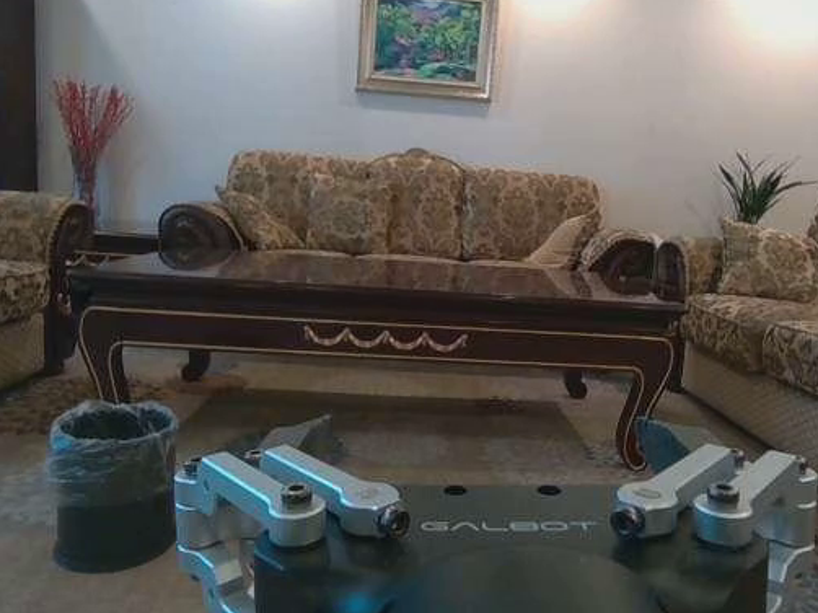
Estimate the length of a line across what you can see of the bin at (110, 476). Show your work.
True size ≈ 34.4 cm
Edges: (109, 571), (112, 403)
Apparent size = √((112 - 109)² + (571 - 403)²) = 168 px
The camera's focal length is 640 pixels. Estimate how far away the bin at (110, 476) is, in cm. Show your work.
Depth = focal length · true size / apparent size = 640 · 34.4 / 168 = 131.0 cm
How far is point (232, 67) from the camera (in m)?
3.65
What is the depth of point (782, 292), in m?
2.47
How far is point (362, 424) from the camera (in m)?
2.14
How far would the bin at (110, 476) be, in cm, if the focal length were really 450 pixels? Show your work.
Depth = focal length · true size / apparent size = 450 · 34.4 / 168 = 92.1 cm
